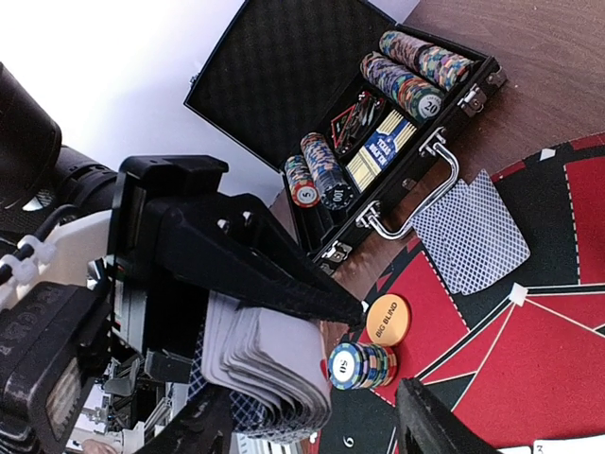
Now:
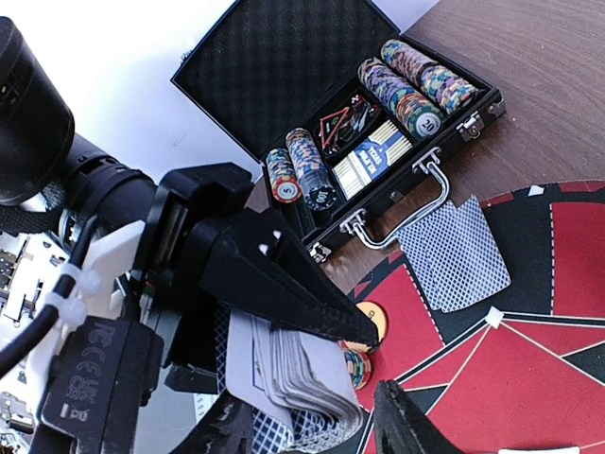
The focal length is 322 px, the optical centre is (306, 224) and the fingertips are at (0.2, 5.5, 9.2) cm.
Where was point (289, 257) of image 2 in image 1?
[267, 239]
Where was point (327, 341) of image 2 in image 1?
[297, 319]
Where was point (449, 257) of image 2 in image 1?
[466, 237]
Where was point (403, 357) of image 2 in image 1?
[428, 348]
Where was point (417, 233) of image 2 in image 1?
[432, 217]
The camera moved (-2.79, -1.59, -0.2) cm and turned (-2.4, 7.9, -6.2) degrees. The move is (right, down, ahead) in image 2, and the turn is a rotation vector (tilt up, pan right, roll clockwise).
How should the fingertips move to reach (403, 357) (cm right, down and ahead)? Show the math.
Match in image 1: (428, 348)
Lens distortion: large, but it mostly cancels out here
With the camera's turn undone = (428, 348) rotated by (2.4, -7.9, 6.2) degrees = (366, 338)
Shift in x = 366 − 403 = -37 px
Pixels from centre = 366 − 306 = 60 px
Depth = (focal length × move right − pixels from centre × move ahead) ÷ shift = (322 × (-2.79) − 60 × (-0.2)) ÷ (-37) = (-898.38 − (-12)) ÷ (-37) = -886.38 ÷ (-37) = 24.0 cm
Right of the camera ≈ 7.9 cm
Down from the camera ≈ 10.9 cm
Offset = (right, down, depth) − fingertips = (7.9, 10.9, 24.0) − (0.2, 5.5, 9.2) = (7.7, 5.4, 14.8) cm
If I closed now, would that point be between the fingertips? no
